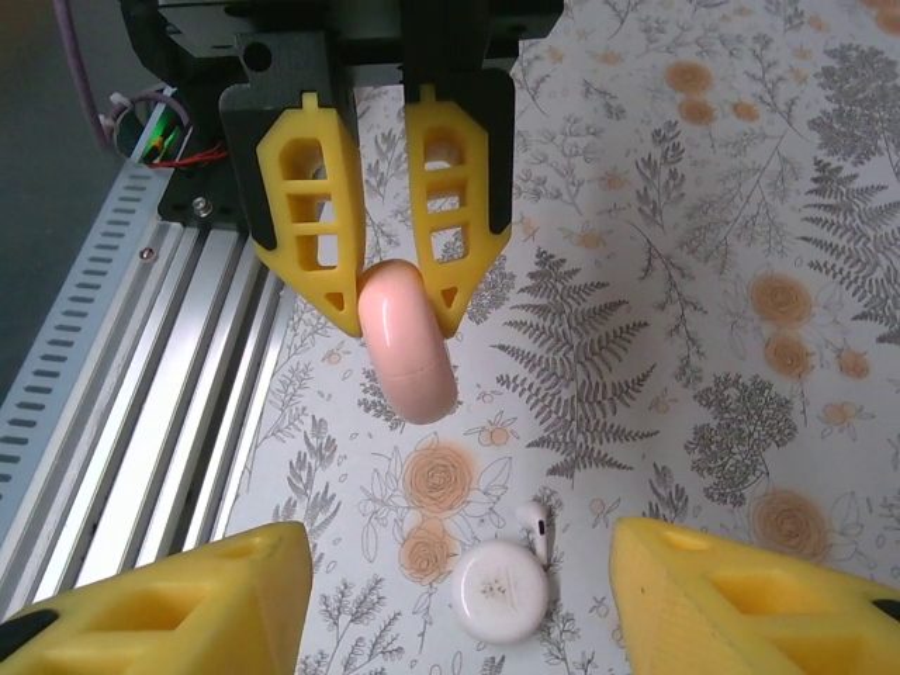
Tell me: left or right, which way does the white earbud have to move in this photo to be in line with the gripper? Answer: left
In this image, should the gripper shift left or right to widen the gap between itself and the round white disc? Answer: left
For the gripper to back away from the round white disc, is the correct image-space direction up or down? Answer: up
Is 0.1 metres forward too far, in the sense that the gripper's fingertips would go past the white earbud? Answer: Nope
